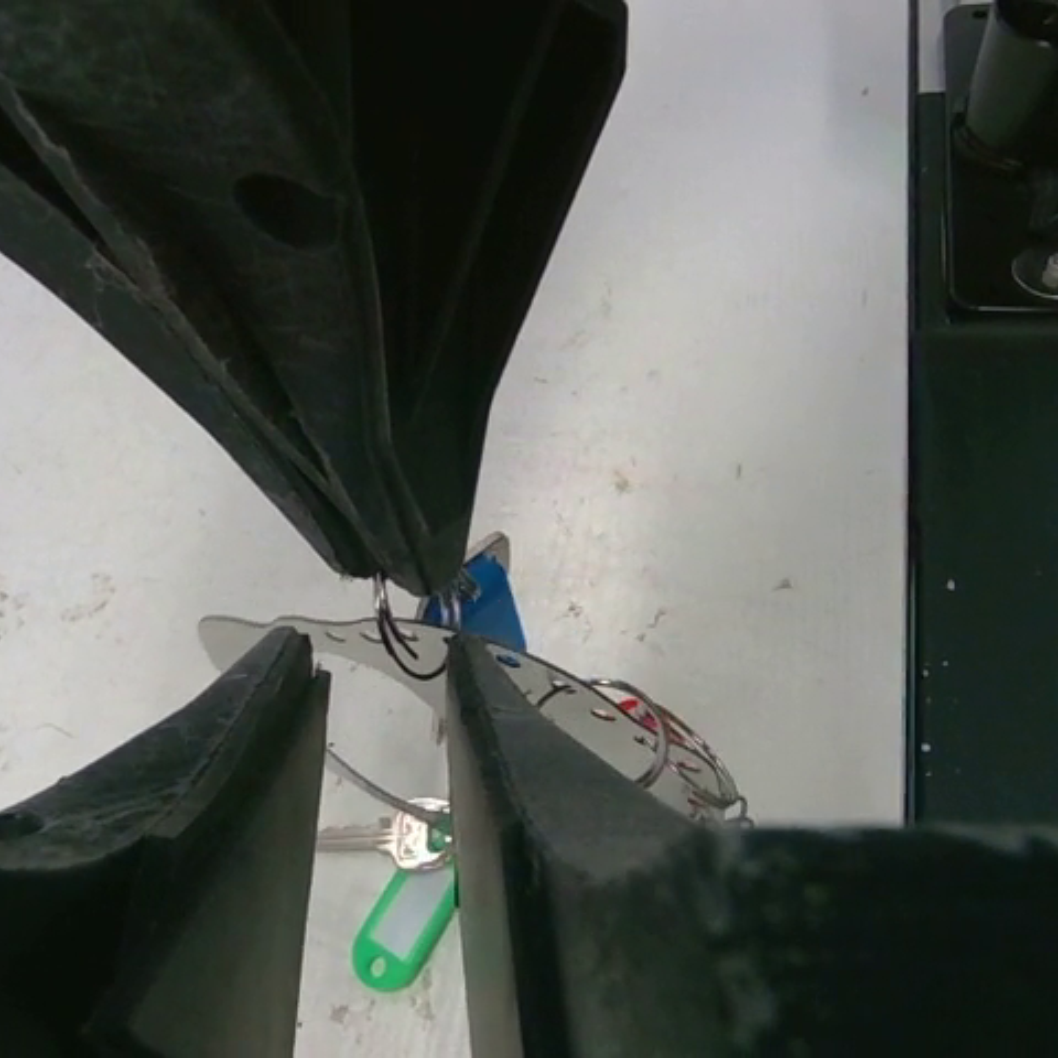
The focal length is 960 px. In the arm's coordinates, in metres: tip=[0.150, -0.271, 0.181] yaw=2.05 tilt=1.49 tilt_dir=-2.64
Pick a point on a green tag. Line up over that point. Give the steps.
Green tag: at (411, 913)
Spot straight below the gripper: (376, 648)
Offset right in the picture ≈ -0.034 m (measured in the arm's xy plane; from this camera angle, the point appears right of the landing spot)
Offset up in the picture ≈ 0.002 m
Picture right, in the arm's axes = (cos(yaw), sin(yaw)) = (cos(2.05), sin(2.05)) = (-0.461, 0.887)
Picture up, in the arm's axes = (-sin(yaw), cos(yaw)) = (-0.887, -0.461)
Move = offset right × picture right + offset up × picture up = -0.034 × (-0.461, 0.887) + 0.002 × (-0.887, -0.461) = (0.014, -0.031) m
Goal = tip + move = (0.150, -0.271) + (0.014, -0.031) = (0.164, -0.302) m
Length of the move = √(0.014² + (-0.031)²) = 0.034 m
Lined up already (within 0.02 m)? 0.034 ≥ 0.02, so no
